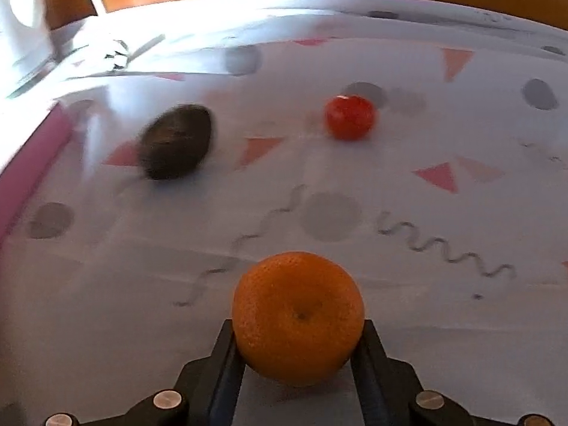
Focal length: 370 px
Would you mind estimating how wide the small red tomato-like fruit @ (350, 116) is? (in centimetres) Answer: 2.9
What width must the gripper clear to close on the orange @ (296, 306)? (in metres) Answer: 0.038
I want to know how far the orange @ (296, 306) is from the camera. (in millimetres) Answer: 102
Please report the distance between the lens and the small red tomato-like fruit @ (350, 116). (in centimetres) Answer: 20.1
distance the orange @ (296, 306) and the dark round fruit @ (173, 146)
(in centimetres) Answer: 12.1
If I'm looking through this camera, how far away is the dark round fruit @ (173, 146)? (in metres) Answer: 0.182
